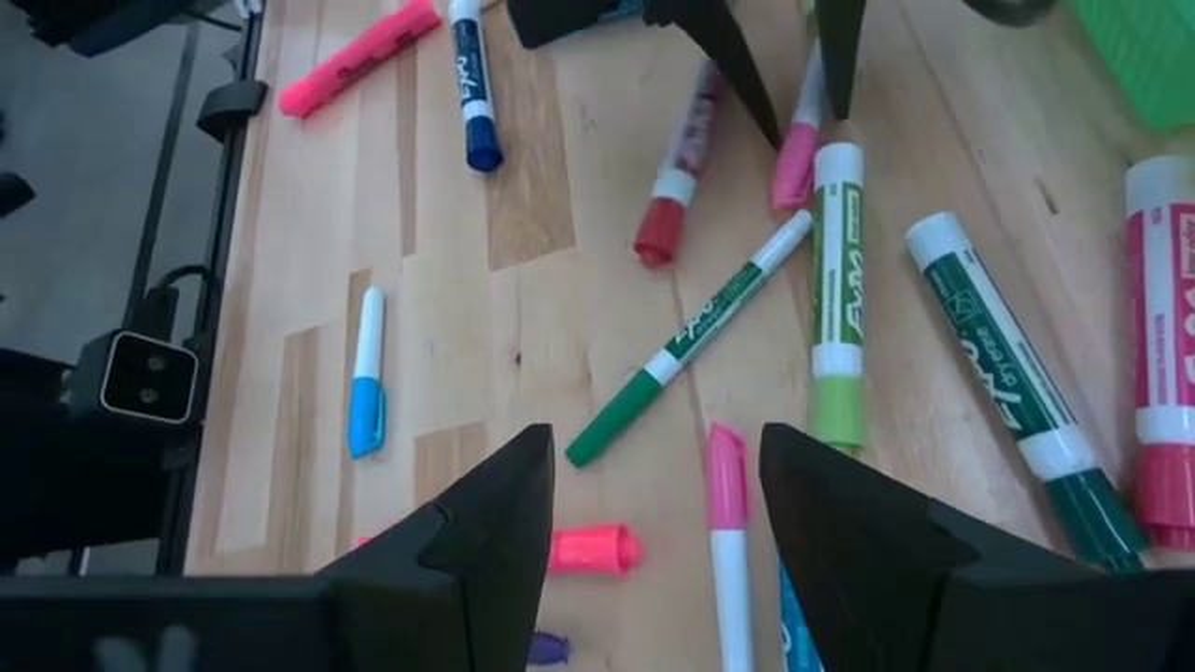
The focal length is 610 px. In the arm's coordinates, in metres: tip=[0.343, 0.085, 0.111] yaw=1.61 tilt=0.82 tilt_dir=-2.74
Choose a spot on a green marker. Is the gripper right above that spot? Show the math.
Green marker: pixel (654, 376)
Going straight down, the gripper lands at: (747, 513)
Error right in the picture ~ -0.031 m
Error up in the picture ~ 0.052 m
Picture right, in the arm's axes = (cos(yaw), sin(yaw)) = (cos(1.61), sin(1.61)) = (-0.039, 0.999)
Picture up, in the arm's axes = (-sin(yaw), cos(yaw)) = (-0.999, -0.039)
Move = error right * picture right + error up * picture up = -0.031 * (-0.039, 0.999) + 0.052 * (-0.999, -0.039) = (-0.051, -0.033) m
New position = tip + move = (0.343, 0.085) + (-0.051, -0.033) = (0.292, 0.052) m
Length of the move = sqrt((-0.051)**2 + (-0.033)**2) = 0.061 m
Lined up (within 0.02 m)? 0.061 >= 0.02, so no
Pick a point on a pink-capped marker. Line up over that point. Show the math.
Pink-capped marker: pixel (729, 448)
Going straight down, the gripper lands at: (747, 513)
Error right in the picture ~ -0.005 m
Error up in the picture ~ 0.022 m
Picture right, in the arm's axes = (cos(yaw), sin(yaw)) = (cos(1.61), sin(1.61)) = (-0.039, 0.999)
Picture up, in the arm's axes = (-sin(yaw), cos(yaw)) = (-0.999, -0.039)
Move = error right * picture right + error up * picture up = -0.005 * (-0.039, 0.999) + 0.022 * (-0.999, -0.039) = (-0.022, -0.006) m
New position = tip + move = (0.343, 0.085) + (-0.022, -0.006) = (0.321, 0.079) m
Length of the move = sqrt((-0.022)**2 + (-0.006)**2) = 0.023 m
Lined up before moving (within 0.02 m)? 0.023 >= 0.02, so no
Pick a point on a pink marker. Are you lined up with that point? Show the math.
Pink marker: pixel (396, 30)
Going straight down, the gripper lands at: (747, 513)
Error right in the picture ~ -0.185 m
Error up in the picture ~ 0.289 m
Picture right, in the arm's axes = (cos(yaw), sin(yaw)) = (cos(1.61), sin(1.61)) = (-0.039, 0.999)
Picture up, in the arm's axes = (-sin(yaw), cos(yaw)) = (-0.999, -0.039)
Move = error right * picture right + error up * picture up = -0.185 * (-0.039, 0.999) + 0.289 * (-0.999, -0.039) = (-0.281, -0.196) m
New position = tip + move = (0.343, 0.085) + (-0.281, -0.196) = (0.062, -0.111) m
Length of the move = sqrt((-0.281)**2 + (-0.196)**2) = 0.343 m
Lined up (within 0.02 m)? 0.343 >= 0.02, so no
